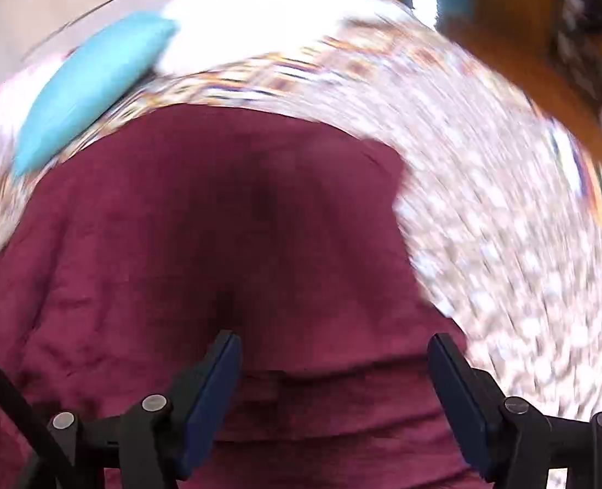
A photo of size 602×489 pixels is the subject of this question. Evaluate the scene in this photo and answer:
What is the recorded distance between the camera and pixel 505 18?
1.78m

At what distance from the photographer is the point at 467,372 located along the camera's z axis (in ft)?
0.27

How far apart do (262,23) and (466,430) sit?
0.66 meters

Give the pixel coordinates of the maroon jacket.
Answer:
(241, 227)

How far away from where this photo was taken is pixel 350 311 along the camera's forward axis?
184 mm

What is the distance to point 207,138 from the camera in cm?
24.7

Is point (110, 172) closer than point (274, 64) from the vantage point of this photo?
Yes

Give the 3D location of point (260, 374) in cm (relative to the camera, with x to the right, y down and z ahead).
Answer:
(-2.2, 6.8, 16.7)

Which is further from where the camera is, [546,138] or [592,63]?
[592,63]

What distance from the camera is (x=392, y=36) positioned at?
54.9 centimetres

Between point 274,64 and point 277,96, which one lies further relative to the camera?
point 274,64

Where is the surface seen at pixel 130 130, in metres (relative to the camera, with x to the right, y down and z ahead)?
(-0.148, -0.097, 0.252)

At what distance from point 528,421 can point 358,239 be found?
0.16 m

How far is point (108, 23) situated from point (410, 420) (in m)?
2.14

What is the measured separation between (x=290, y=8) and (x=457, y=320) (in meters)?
0.61

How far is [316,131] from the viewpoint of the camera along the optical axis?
297 mm

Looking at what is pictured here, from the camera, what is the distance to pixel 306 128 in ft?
1.00

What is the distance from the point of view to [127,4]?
1310mm
